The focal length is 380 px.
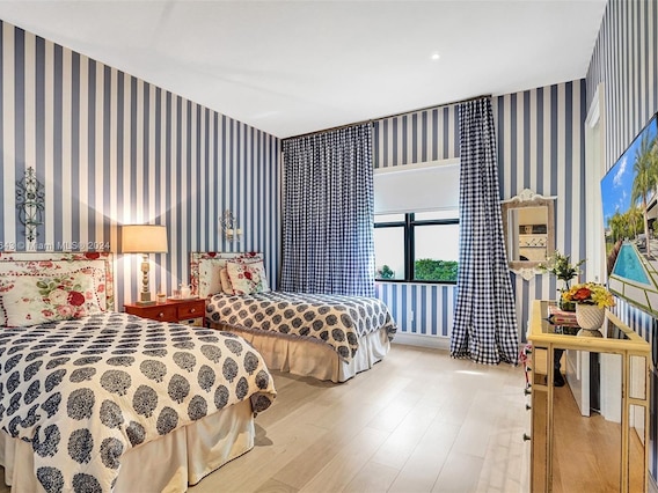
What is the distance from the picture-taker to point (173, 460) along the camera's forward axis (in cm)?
193

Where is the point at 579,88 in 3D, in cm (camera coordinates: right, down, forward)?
(248, -157, 378)

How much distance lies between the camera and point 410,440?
2.43 m

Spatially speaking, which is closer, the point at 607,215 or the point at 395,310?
the point at 607,215

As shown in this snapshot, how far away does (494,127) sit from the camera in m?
4.19

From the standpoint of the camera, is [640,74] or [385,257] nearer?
[640,74]

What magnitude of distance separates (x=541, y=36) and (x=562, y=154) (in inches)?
53.3

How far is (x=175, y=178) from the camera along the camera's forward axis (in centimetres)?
427

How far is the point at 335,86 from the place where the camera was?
3919 mm

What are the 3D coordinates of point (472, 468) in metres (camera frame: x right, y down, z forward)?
(0.79, 1.23, 2.12)

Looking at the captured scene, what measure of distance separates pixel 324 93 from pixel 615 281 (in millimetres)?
3196

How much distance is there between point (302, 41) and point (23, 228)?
267 cm

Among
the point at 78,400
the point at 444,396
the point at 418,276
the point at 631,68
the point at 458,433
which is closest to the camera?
the point at 78,400

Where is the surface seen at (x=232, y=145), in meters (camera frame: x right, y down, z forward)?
(-1.25, -1.31, 4.97)

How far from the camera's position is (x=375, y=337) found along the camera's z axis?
162 inches

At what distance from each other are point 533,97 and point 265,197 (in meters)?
3.50

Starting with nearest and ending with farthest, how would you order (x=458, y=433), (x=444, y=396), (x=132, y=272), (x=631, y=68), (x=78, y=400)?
(x=78, y=400)
(x=631, y=68)
(x=458, y=433)
(x=444, y=396)
(x=132, y=272)

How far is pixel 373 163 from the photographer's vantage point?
501cm

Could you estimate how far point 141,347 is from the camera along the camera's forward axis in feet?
6.84

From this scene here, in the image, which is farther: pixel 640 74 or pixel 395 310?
pixel 395 310

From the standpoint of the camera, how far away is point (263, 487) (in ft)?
6.41

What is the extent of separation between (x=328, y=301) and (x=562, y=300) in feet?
7.62

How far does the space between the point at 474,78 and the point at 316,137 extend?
2311mm
